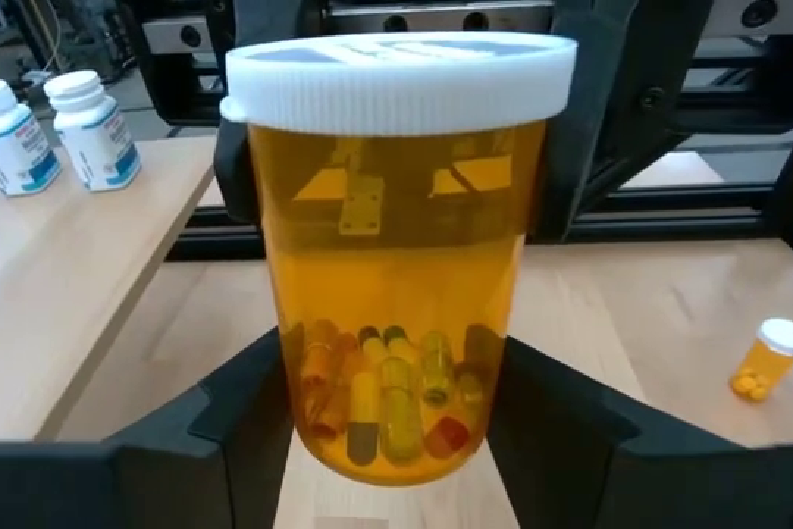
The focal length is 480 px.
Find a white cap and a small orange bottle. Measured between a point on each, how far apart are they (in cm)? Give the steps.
White cap: pixel (455, 81), depth ≈ 5.4 cm
Small orange bottle: pixel (776, 351), depth ≈ 30.3 cm
Gap across the image ≈ 28.0 cm
Depth gap = 30.3 − 5.4 = 24.9 cm
Distance = √(gap across the image² + depth gap²) = √(28.0² + 24.9²) = 37.5 cm
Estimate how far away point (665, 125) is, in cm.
11.1
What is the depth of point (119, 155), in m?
0.381
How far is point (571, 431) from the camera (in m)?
0.065
